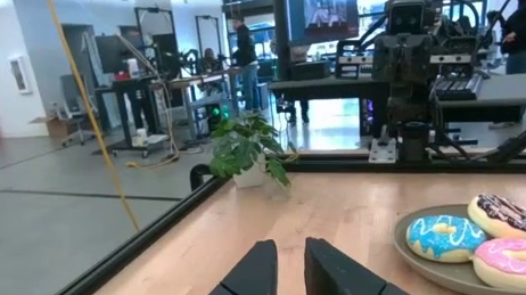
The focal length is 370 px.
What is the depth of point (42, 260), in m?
2.127
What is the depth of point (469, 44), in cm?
48.6
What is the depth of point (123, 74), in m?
3.973
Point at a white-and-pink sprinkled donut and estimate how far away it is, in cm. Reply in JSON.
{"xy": [518, 264], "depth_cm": 34.0}
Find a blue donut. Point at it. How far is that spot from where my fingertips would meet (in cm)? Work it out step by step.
Where the fingertips would meet: pixel (286, 248), depth ≈ 11.0 cm
Blue donut: pixel (468, 236), depth ≈ 40.1 cm
Forward = object depth − fingertip depth = 40.1 − 11.0 = 29.1 cm
Right of the fingertips ≈ 22.7 cm
Down from the fingertips ≈ 3.9 cm
Straight-line distance = √(forward² + right² + down²) = √(29.1² + 22.7² + 3.9²) = 37.1 cm
